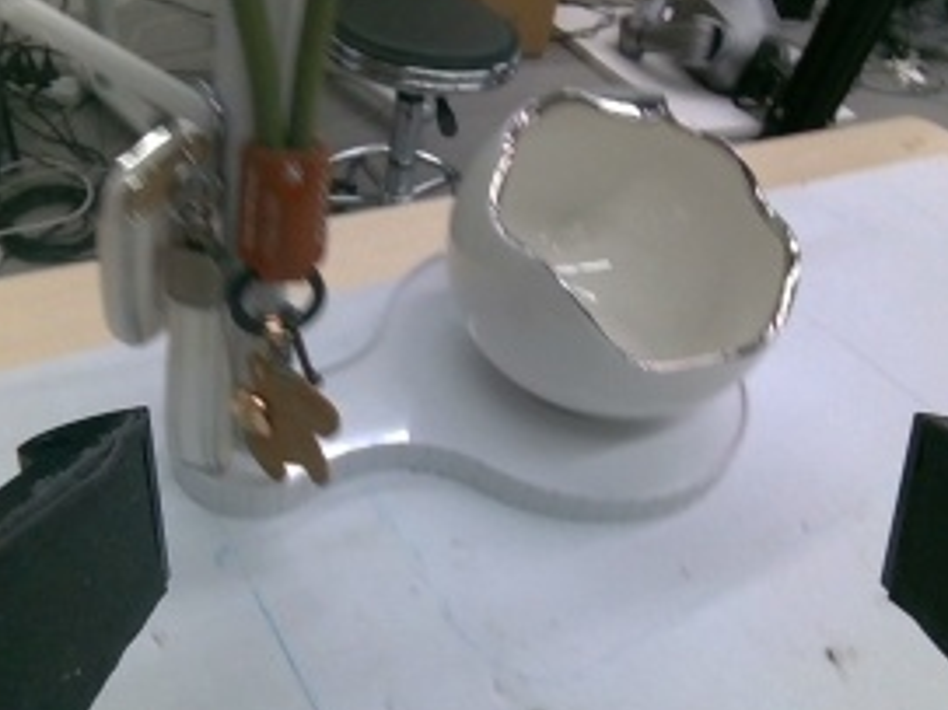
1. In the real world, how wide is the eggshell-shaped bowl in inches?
approx. 4.8 in
